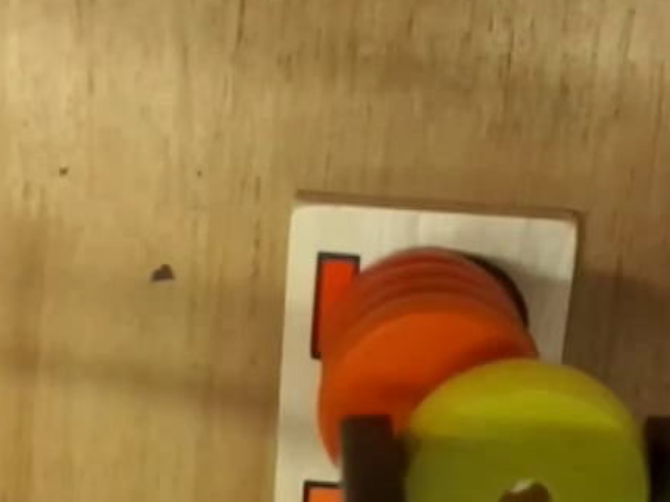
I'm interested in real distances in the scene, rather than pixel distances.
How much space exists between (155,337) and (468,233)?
0.066 metres

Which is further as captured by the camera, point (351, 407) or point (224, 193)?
point (224, 193)

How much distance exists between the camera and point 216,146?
8.77 inches

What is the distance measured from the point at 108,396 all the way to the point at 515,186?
0.093 meters

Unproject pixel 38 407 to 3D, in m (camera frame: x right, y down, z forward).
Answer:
(-0.062, 0.033, 0.237)

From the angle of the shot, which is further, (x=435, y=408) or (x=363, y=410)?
(x=363, y=410)

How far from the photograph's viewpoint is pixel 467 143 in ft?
0.725

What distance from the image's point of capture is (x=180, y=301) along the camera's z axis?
9.07 inches

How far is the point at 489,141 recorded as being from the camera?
22.1cm

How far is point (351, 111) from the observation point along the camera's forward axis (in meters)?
0.221

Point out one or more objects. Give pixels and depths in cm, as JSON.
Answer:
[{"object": "yellow block", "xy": [528, 438], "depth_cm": 15.9}]

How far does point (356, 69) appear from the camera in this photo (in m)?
0.219

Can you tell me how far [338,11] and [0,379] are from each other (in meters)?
0.101

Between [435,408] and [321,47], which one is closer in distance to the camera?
[435,408]

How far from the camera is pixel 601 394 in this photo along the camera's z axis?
0.540 ft

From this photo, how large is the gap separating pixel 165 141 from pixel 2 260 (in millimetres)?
42

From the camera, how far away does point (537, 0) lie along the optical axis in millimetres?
215

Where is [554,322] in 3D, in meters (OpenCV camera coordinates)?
(0.043, 0.014, 0.228)
